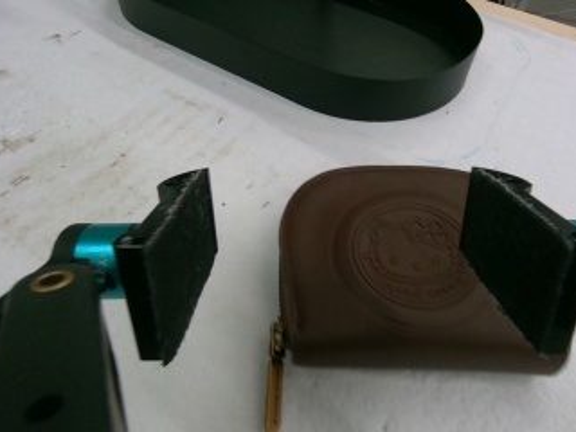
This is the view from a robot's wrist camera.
Quick one: depth of the small brown pouch seen at (395,270)?
A: 29.7 cm
B: 20.8 cm
C: 14.6 cm
Answer:
C
What's the 3D distance the surface at (431,274) to the small brown pouch seen at (395,270)?
A: 1.4 cm
B: 2.9 cm
Answer:
A
How far is the surface at (128,333) located from the surface at (170,44)?
A: 21.7 cm
B: 170.7 cm
C: 43.2 cm
D: 85.8 cm
Answer:
A
Camera distance of the surface at (292,128)?
A: 10.8 cm
B: 5.0 cm
C: 2.3 cm
D: 23.3 cm
Answer:
D
Give an estimate of the distance between the surface at (26,225) and the surface at (375,314).
A: 25.3 cm
B: 39.1 cm
C: 10.6 cm
D: 16.4 cm
Answer:
D
